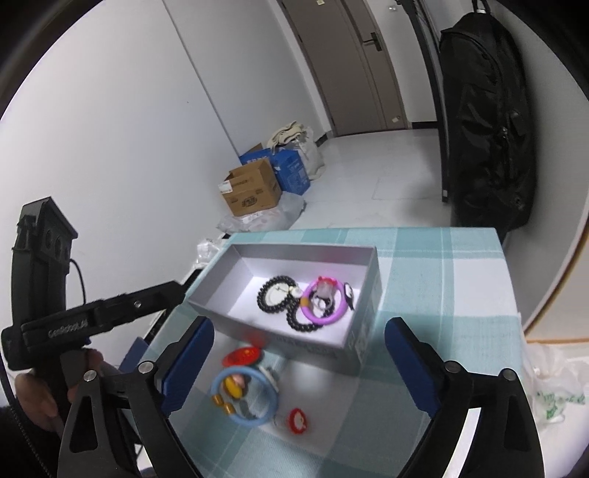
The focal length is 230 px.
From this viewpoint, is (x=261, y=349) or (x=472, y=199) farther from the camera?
(x=472, y=199)

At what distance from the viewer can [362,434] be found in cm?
12.8

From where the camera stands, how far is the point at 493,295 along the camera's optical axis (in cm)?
15.9

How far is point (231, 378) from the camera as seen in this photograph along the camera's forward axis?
17.8 centimetres

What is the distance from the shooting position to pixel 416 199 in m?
1.005

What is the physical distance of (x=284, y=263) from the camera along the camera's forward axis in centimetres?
26.1

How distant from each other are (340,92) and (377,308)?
2.443m

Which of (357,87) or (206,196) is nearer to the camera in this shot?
(206,196)

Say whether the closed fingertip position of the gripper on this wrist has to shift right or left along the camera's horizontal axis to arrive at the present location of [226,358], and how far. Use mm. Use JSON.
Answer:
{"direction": "left", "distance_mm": 76}

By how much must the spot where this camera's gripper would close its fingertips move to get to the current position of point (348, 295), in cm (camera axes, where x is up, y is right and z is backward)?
(-0.1, 4.5, -8.2)

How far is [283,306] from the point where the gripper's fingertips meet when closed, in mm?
118

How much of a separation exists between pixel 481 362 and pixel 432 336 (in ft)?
0.176

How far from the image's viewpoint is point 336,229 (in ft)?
1.093

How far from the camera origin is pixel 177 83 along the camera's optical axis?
807 mm

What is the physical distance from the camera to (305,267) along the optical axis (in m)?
0.249

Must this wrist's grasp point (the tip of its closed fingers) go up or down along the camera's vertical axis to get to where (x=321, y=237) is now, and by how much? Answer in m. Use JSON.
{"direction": "up", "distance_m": 0.063}

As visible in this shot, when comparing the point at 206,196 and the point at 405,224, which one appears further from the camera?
the point at 206,196

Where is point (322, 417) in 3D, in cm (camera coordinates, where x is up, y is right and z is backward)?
(-13.1, 1.8, -15.0)

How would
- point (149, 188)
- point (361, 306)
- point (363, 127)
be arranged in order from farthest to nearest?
1. point (363, 127)
2. point (149, 188)
3. point (361, 306)

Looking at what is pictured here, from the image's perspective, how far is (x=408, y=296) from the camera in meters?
0.207

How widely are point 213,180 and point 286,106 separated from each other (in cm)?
108.1

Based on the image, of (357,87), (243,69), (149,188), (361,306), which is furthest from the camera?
(357,87)

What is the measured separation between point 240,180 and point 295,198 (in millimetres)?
329

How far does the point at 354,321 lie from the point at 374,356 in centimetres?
5.9

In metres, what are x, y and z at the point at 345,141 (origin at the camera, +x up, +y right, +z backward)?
(1.154, 0.453, -2.066)

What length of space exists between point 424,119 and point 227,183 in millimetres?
1983

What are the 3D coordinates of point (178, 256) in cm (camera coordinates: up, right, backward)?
(-0.2, -59.7, -100.4)
